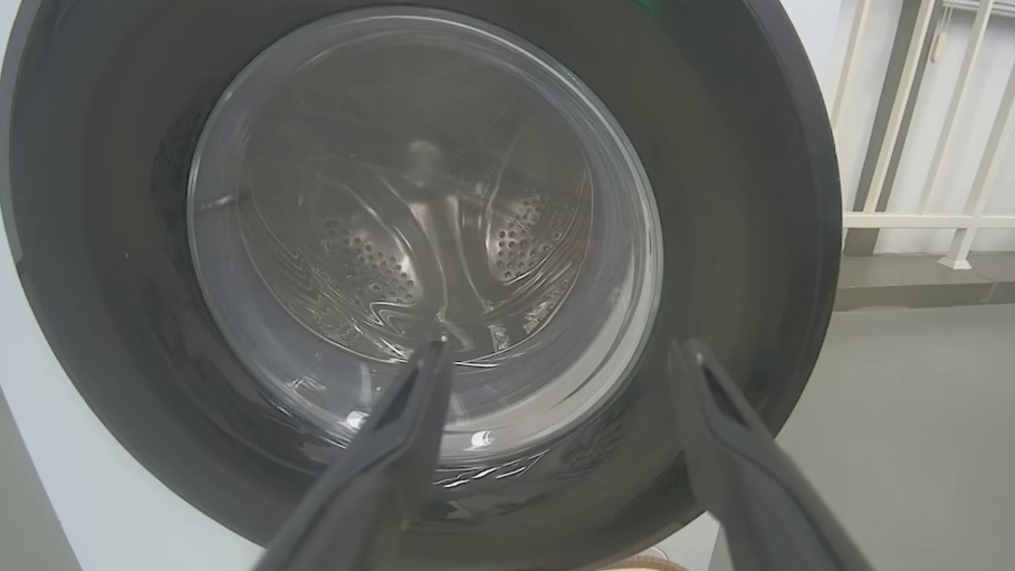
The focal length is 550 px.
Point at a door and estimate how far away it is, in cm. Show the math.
Location: (737, 134)
Endpoints: (6, 230), (840, 230)
Span in the image = 840 - 6 = 834 px
Actual span ~ 49.2 cm
Distance = focal length * actual span / span in the image = 550 * 49.2 / 834 = 32.4 cm
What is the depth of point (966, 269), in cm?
176.0
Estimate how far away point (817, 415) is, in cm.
109.4
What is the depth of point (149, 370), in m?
0.361
